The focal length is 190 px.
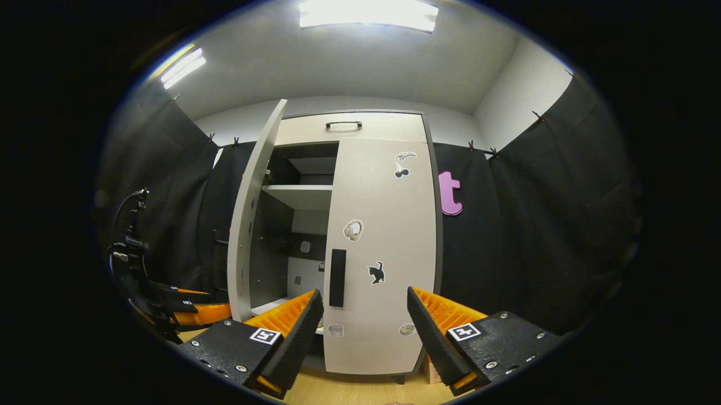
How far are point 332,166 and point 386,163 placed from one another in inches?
14.87

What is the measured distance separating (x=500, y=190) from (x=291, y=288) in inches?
55.12

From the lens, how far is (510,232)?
0.78m

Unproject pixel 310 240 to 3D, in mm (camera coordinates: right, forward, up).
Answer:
(-250, 850, -188)

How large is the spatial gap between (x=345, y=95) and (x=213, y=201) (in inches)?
83.55

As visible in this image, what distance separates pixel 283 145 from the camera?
608mm

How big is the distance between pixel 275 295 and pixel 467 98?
9.581 ft

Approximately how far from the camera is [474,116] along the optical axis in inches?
73.10

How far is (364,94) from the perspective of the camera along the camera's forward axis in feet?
6.40

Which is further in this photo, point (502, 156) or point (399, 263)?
point (502, 156)

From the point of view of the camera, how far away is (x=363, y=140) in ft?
1.61

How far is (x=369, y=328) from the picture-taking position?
1.052 feet

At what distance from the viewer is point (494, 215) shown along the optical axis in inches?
34.21

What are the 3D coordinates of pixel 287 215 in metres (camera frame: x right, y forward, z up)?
(-0.338, 0.777, -0.043)

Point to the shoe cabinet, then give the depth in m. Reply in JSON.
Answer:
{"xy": [349, 126], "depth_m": 0.607}

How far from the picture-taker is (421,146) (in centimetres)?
48.4

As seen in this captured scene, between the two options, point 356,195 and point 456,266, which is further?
point 456,266

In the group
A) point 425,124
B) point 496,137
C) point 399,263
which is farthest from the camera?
point 496,137
